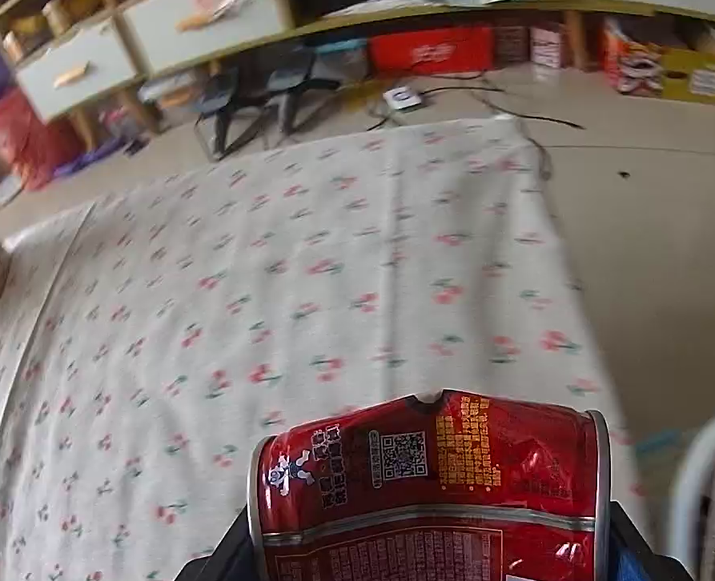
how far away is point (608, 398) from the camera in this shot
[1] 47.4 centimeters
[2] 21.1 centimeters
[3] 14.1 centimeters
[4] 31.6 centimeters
2
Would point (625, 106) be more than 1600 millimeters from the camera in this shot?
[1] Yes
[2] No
2
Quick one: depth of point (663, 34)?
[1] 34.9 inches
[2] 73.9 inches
1
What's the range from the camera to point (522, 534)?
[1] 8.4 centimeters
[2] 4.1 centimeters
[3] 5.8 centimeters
1
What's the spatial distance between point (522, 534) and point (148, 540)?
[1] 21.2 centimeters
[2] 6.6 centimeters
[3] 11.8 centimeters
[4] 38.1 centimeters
1
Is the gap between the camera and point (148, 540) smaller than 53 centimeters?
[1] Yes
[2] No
1
